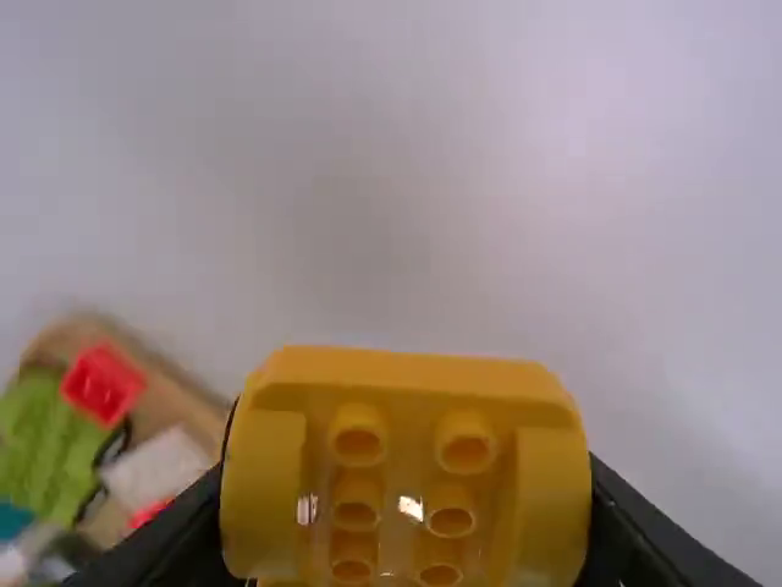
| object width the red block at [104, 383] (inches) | 1.4 |
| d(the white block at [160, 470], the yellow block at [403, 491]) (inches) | 9.7 |
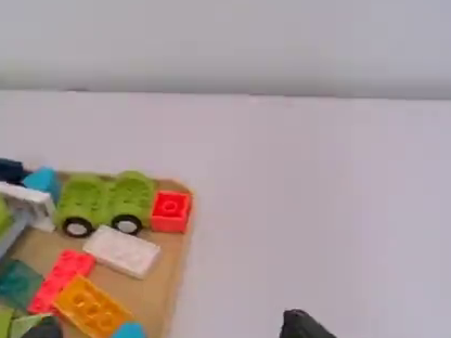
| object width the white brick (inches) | 1.3 |
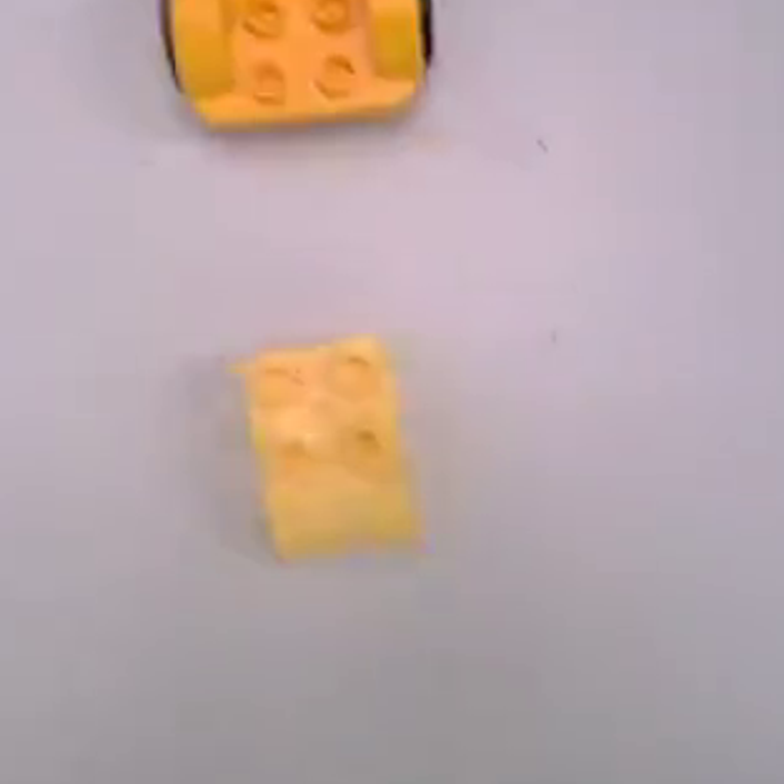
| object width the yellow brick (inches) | 1.3 |
